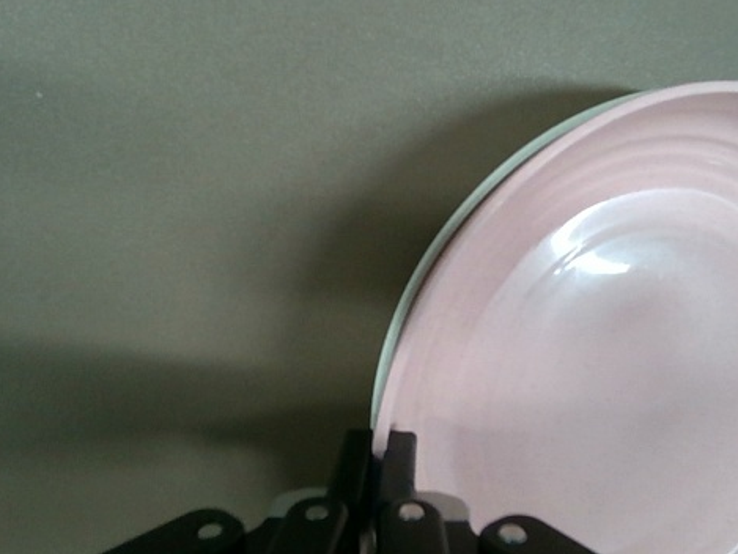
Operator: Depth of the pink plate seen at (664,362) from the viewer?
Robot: Roughly 186 millimetres from the viewpoint.
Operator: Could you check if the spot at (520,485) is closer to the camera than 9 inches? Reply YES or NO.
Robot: YES
